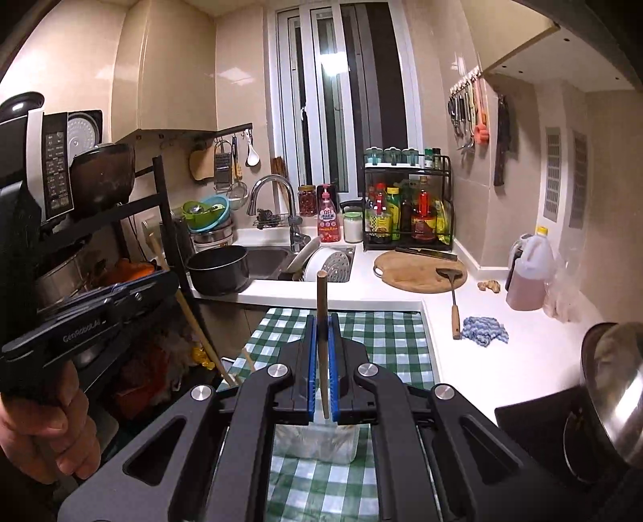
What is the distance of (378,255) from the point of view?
3.145ft

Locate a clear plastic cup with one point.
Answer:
(315, 442)

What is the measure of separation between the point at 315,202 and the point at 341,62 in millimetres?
804

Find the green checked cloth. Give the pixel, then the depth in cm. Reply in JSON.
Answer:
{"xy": [386, 333], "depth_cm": 64.0}

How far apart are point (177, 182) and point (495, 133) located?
4.838ft

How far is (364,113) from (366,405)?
4.295ft

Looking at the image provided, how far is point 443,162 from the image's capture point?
37.73 inches

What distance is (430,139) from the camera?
994 mm

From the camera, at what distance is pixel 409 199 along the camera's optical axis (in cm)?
105.1

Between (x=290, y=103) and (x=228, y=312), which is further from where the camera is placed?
(x=290, y=103)

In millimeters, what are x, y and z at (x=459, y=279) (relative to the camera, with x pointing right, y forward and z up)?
(460, 731, -56)

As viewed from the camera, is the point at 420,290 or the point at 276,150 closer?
the point at 420,290

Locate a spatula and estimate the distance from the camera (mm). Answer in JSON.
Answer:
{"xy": [453, 296], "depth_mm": 659}

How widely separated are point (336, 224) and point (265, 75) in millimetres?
897

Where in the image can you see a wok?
(614, 386)

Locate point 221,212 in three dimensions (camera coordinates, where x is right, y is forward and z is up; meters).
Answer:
(-0.503, 1.154, 0.255)

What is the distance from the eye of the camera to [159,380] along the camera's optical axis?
2.301 ft

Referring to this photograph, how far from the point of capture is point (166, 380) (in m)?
0.740

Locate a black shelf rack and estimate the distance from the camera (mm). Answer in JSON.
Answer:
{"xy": [121, 209], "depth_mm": 510}

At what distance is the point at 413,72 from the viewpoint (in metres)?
0.893

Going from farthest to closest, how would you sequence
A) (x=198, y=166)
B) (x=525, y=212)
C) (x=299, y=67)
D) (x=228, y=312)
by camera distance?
(x=198, y=166) > (x=299, y=67) > (x=228, y=312) > (x=525, y=212)

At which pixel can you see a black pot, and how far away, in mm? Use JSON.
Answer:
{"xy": [220, 269], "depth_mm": 721}

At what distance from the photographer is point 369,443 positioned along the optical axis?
0.351 m
